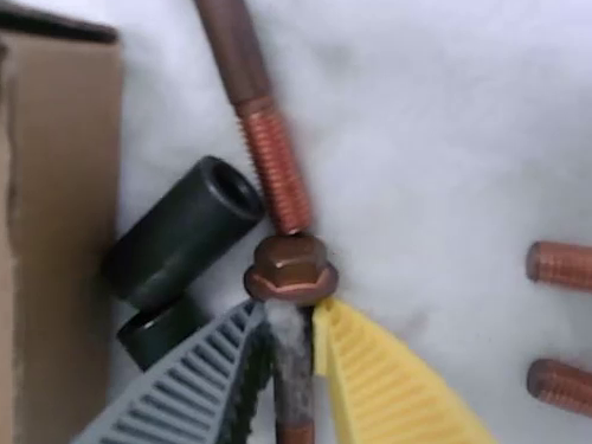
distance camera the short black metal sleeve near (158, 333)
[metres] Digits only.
0.128
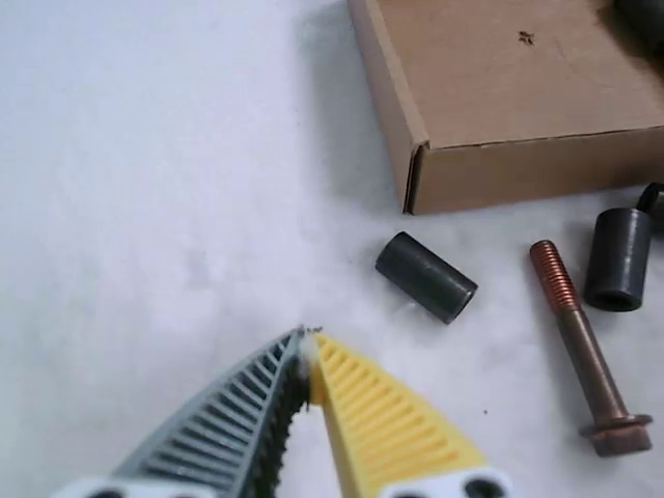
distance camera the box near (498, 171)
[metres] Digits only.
0.177
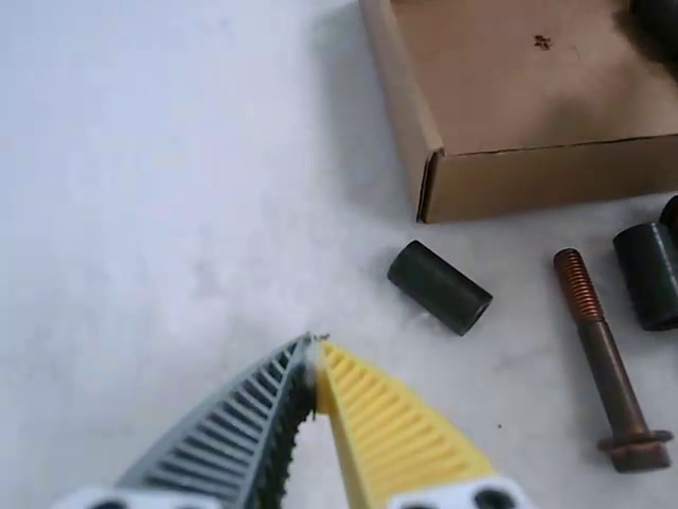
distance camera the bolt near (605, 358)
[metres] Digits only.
0.161
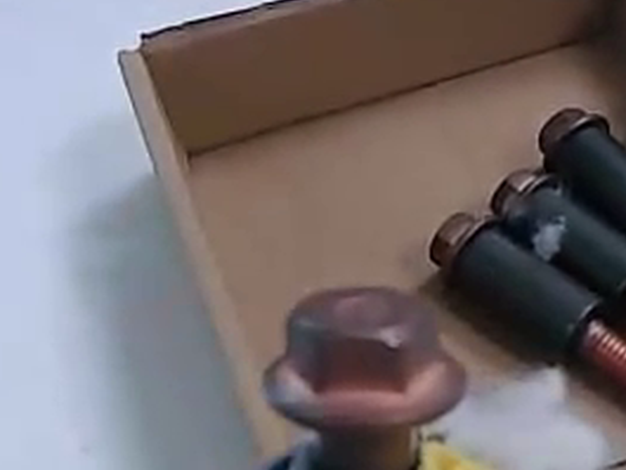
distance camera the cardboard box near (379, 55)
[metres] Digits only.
0.305
